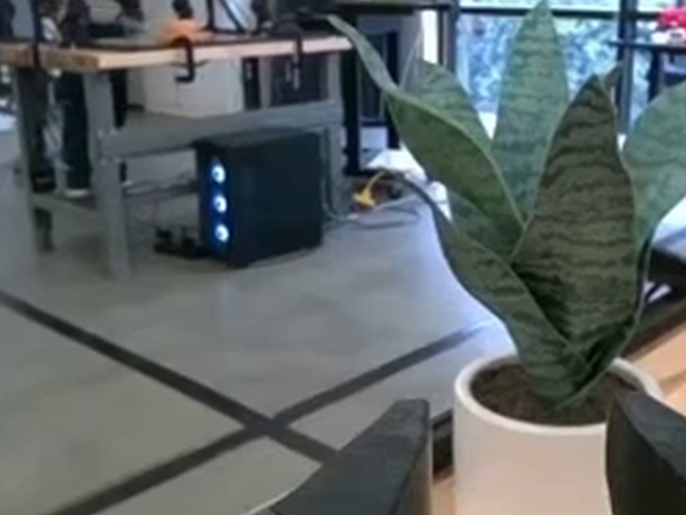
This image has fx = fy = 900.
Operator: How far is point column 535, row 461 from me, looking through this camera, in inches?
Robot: Approximately 14.7in.
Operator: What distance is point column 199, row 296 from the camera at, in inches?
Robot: Maybe 132.5in.
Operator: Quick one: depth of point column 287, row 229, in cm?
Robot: It's about 370.9cm away.
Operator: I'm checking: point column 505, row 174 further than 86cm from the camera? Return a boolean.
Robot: False
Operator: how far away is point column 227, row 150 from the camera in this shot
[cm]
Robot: Approximately 349.7cm.
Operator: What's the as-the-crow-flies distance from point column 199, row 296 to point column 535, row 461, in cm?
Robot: About 305.2cm.
